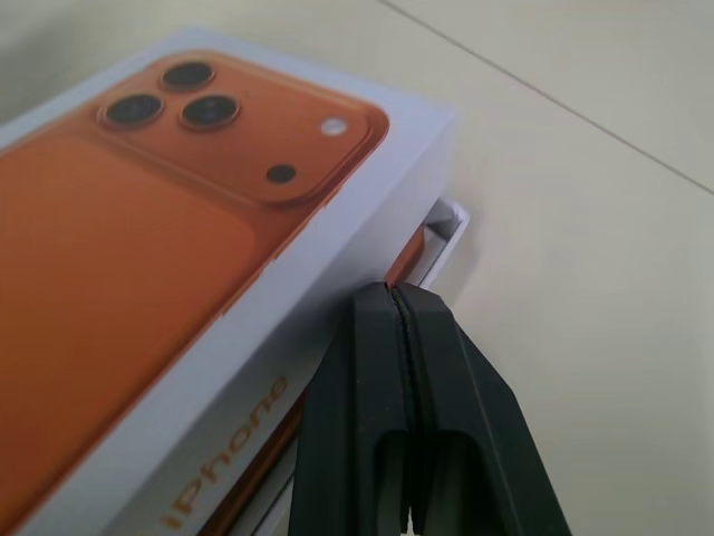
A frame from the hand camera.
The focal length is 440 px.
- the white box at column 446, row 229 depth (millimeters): 142
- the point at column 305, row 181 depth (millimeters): 90
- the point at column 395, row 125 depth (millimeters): 101
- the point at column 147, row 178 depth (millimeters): 93
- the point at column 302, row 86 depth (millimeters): 110
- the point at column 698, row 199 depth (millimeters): 180
